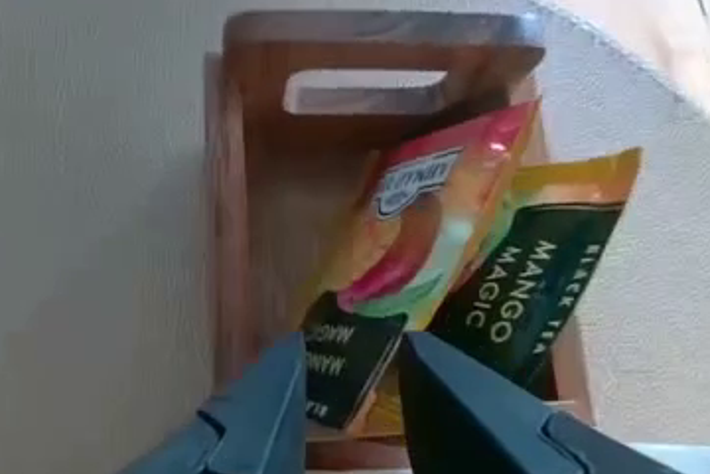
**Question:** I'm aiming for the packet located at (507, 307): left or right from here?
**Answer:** Right, no doubt.

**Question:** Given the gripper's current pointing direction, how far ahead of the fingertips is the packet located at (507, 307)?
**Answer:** Still 2.4cm.

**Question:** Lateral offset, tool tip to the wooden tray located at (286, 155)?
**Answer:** Approximately 1.4cm to the left.

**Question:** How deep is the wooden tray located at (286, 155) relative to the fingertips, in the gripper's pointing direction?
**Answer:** That'd be 8.2cm.

